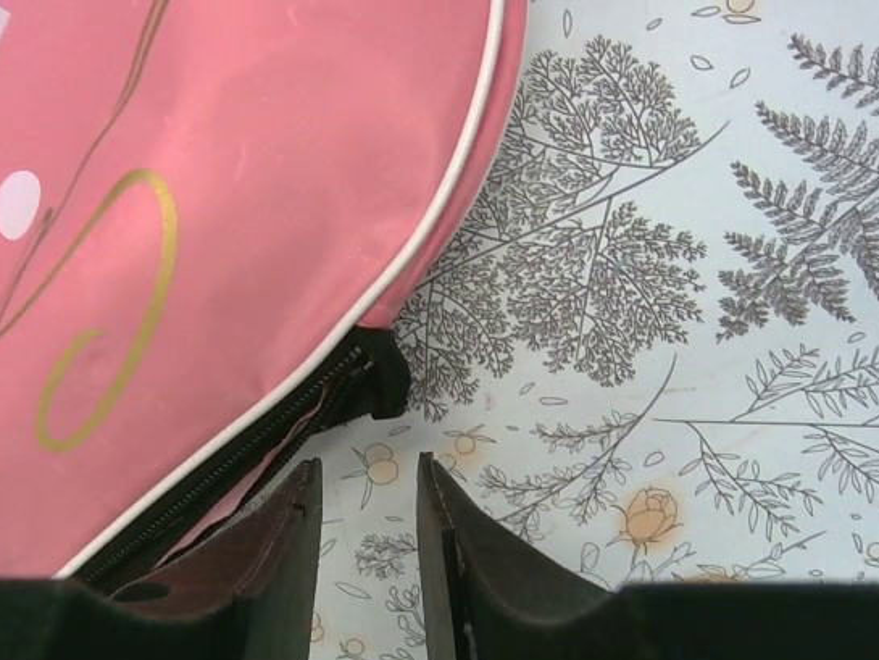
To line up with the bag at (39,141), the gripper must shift left.
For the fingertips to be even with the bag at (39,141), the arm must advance 12 cm.
